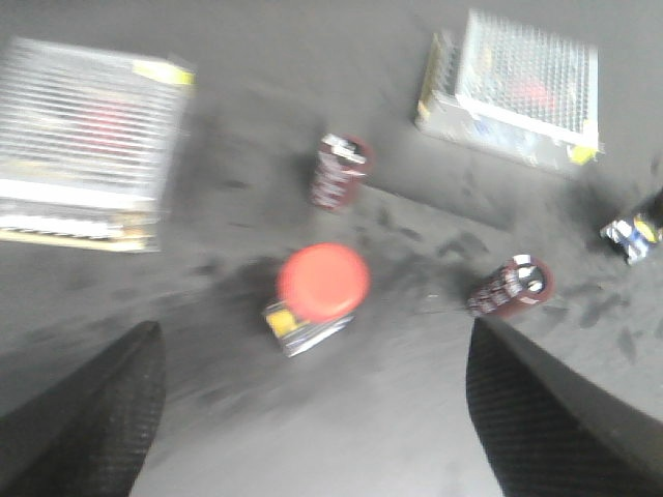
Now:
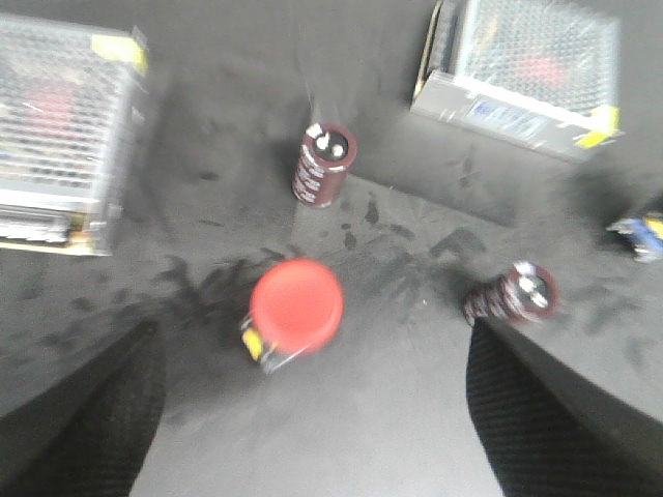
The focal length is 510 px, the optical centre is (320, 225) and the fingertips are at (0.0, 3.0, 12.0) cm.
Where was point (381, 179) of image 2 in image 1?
[391, 188]
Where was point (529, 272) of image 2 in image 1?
[527, 262]
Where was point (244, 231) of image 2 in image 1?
[269, 232]
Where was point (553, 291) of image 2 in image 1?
[548, 279]
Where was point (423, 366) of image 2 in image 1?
[432, 352]
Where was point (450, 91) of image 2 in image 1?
[453, 112]
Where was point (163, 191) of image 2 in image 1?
[197, 197]
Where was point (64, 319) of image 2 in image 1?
[111, 306]
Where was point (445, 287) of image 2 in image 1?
[451, 283]
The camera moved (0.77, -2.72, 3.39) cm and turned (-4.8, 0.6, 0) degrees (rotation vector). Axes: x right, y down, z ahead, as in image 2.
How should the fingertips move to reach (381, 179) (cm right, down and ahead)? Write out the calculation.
Same point in image 1: (391, 188)
Lens distortion: small
Corrected for the turn = (391, 188) rotated by (4.8, -0.6, 0) degrees = (386, 145)
Disparity in y = 145 - 179 = -34 px
Pixels from centre = 145 - 225 = -80 px
Depth = (focal length * move down - pixels from centre * move ahead) / disparity = (510 * (-2.72) - (-80) * 3.39) / (-34) = (-1387.2 - (-271.2)) / (-34) = -1116 / (-34) = 32.8 cm
Right of the camera = (x - centre x) * depth / focal length = (381 - 320) * 32.8 / 510 = 3.9 cm
Down from the camera = (y - centre y) * depth / focal length = (179 - 225) * 32.8 / 510 = -3.0 cm
From the fingertips = (right, down, depth) - fingertips = (3.9, -3.0, 32.8) - (0.0, 3.0, 12.0) = (3.9, -6.0, 20.8) cm
Between the fingers? no
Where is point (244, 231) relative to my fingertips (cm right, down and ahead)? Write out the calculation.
Same point in image 1: (269, 232)
Lens distortion: small
Corrected for the turn = (269, 232) rotated by (4.8, -0.6, 0) degrees = (263, 189)
Disparity in y = 189 - 231 = -42 px
Pixels from centre = 189 - 225 = -36 px
Depth = (focal length * move down - pixels from centre * move ahead) / disparity = (510 * (-2.72) - (-36) * 3.39) / (-42) = (-1387.2 - (-122.04)) / (-42) = -1265.16 / (-42) = 30.1 cm
Right of the camera = (x - centre x) * depth / focal length = (244 - 320) * 30.1 / 510 = -4.5 cm
Down from the camera = (y - centre y) * depth / focal length = (231 - 225) * 30.1 / 510 = 0.4 cm
From the fingertips = (right, down, depth) - fingertips = (-4.5, 0.4, 30.1) - (0.0, 3.0, 12.0) = (-4.5, -2.6, 18.1) cm
Between the fingers? no
